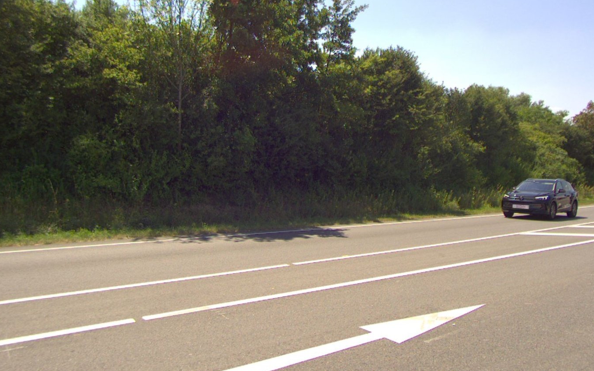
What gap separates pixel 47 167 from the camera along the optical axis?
12.0 meters

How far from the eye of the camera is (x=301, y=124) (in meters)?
18.0

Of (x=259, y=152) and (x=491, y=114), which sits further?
(x=491, y=114)

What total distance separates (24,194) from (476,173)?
25327 mm

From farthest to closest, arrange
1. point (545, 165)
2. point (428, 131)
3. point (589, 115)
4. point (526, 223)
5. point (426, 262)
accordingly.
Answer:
1. point (589, 115)
2. point (545, 165)
3. point (428, 131)
4. point (526, 223)
5. point (426, 262)

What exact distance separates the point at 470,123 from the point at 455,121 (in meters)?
2.83

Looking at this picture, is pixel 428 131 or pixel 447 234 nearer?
pixel 447 234

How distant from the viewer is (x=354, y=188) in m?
20.4

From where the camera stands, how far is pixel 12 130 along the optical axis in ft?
38.6

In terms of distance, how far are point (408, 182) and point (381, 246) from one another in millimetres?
14504

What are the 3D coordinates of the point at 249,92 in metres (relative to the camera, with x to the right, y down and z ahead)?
(-1.69, -3.14, 15.08)

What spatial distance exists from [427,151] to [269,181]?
12822mm

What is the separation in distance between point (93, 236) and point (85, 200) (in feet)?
10.3

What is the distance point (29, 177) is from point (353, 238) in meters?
9.12

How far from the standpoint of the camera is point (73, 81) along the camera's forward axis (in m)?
12.2

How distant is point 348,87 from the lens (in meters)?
20.4

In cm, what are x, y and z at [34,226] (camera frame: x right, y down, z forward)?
(-654, 100, 1033)

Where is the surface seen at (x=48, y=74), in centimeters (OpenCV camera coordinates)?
(-755, -325, 1255)

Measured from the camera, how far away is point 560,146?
1618 inches

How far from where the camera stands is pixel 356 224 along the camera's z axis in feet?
43.9

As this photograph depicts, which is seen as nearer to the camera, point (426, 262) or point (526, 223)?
point (426, 262)

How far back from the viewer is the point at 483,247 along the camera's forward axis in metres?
9.52

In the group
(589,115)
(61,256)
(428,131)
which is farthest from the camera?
(589,115)
